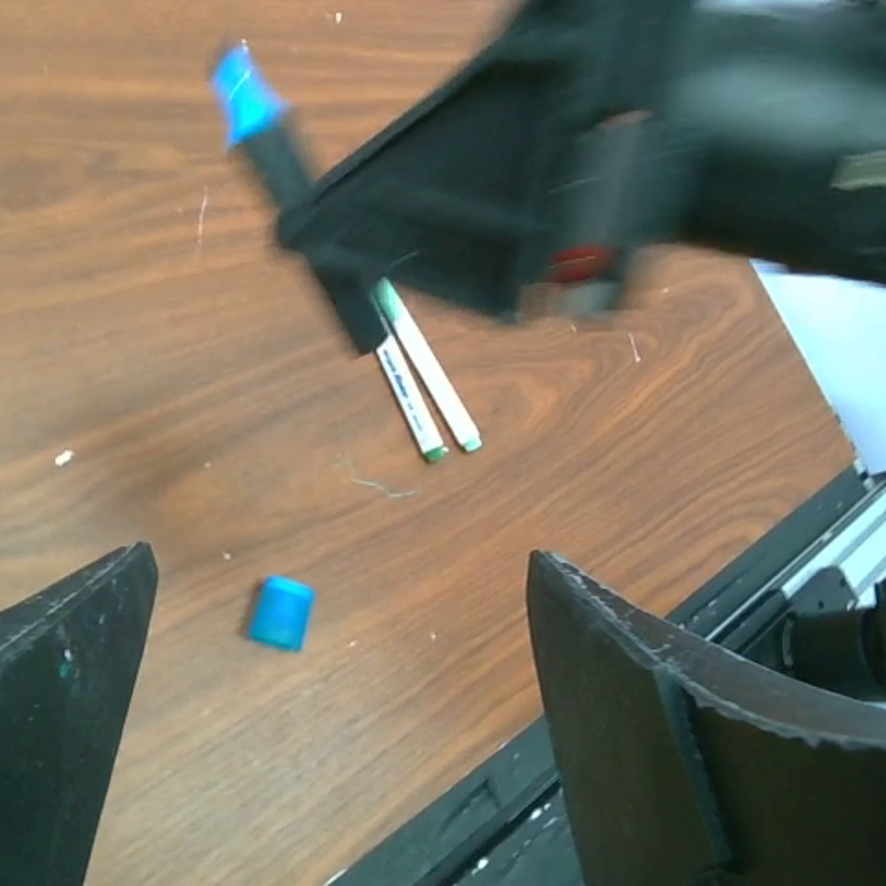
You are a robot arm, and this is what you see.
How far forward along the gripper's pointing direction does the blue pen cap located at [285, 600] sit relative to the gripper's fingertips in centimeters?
9.4 cm

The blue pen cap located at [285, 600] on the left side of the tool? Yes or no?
yes

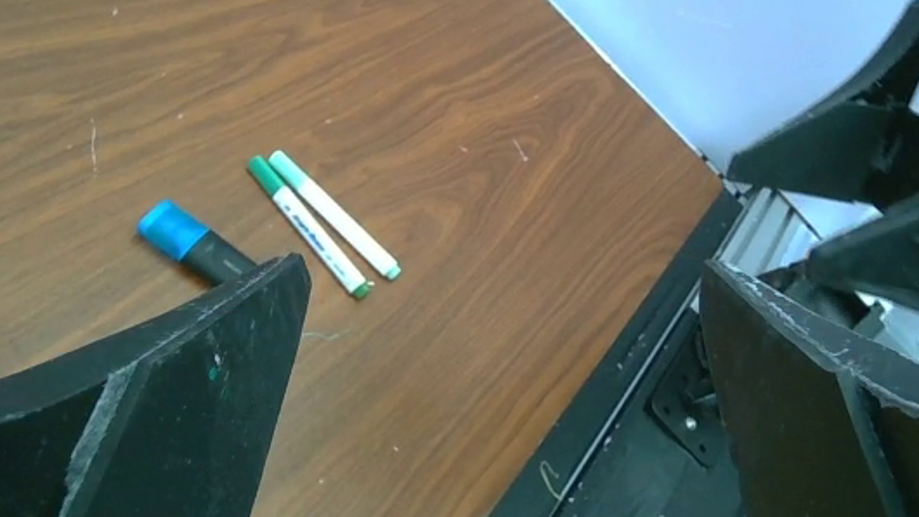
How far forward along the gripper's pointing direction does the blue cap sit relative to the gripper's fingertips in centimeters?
15.9 cm

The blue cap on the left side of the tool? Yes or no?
yes

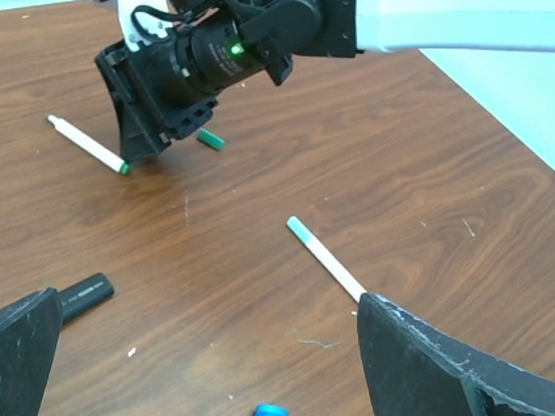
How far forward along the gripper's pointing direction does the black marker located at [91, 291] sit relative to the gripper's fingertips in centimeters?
15.8 cm

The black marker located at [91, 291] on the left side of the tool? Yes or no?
yes

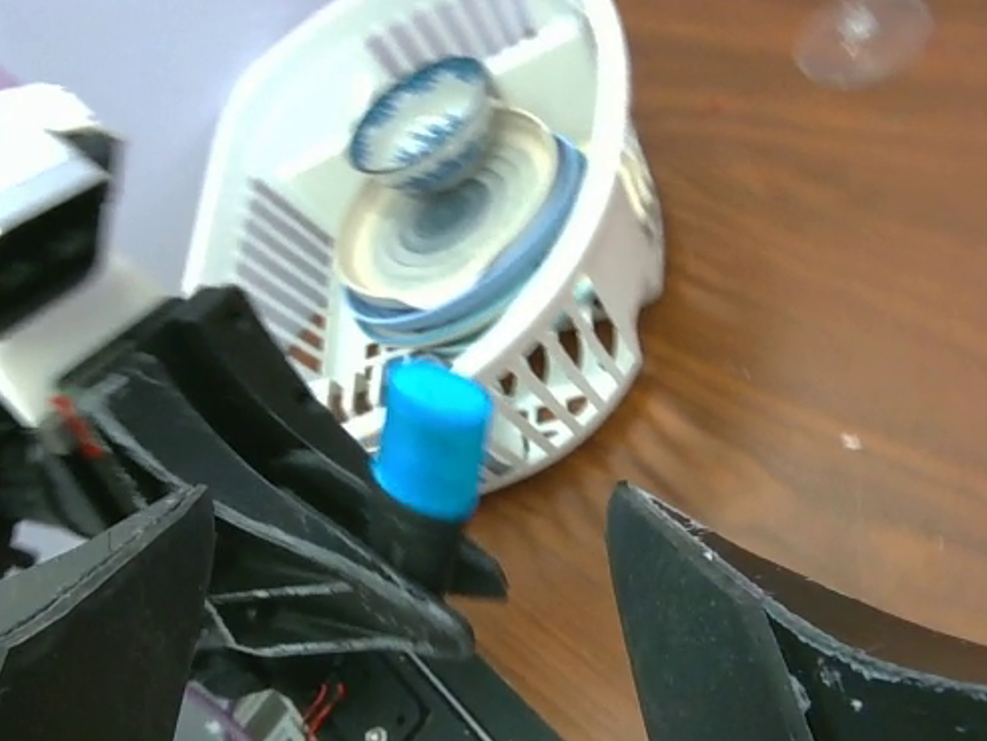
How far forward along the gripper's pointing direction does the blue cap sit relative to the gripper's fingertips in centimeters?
2.7 cm

